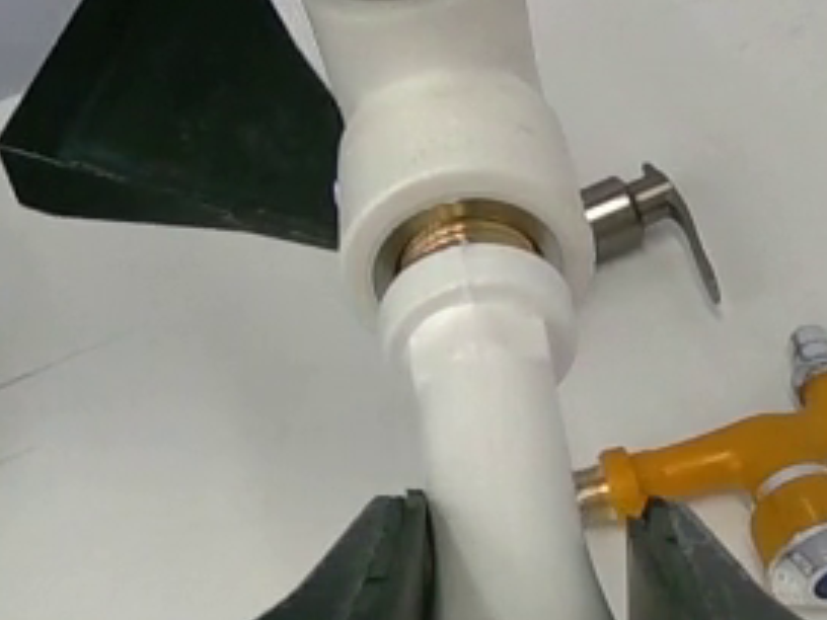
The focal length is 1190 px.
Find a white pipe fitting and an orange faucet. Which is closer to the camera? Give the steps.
White pipe fitting: at (418, 16), depth ≈ 16.7 cm
Orange faucet: at (819, 539), depth ≈ 35.6 cm
Comparison: 16.7 < 35.6
Closer: white pipe fitting
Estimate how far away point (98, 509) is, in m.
0.445
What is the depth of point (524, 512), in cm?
13.4
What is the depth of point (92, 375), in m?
0.488
